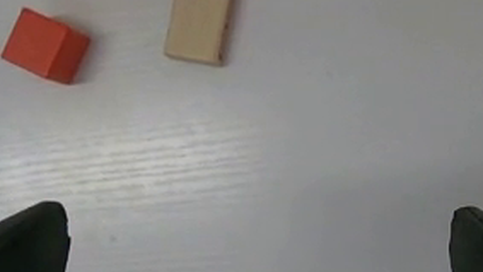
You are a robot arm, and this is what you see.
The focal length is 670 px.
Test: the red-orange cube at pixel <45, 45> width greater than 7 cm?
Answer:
No.
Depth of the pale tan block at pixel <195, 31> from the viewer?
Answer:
I'd say 35.5 cm.
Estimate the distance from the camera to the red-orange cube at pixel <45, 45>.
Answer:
Somewhere near 34.6 cm.
